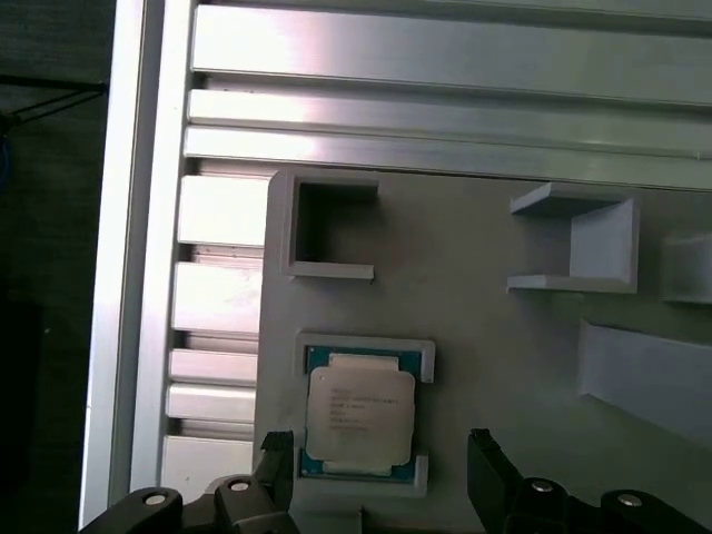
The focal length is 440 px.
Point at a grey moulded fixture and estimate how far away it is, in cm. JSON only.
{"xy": [602, 217], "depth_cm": 17.1}
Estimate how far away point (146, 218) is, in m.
0.204
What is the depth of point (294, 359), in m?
0.182
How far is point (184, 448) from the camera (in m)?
0.201
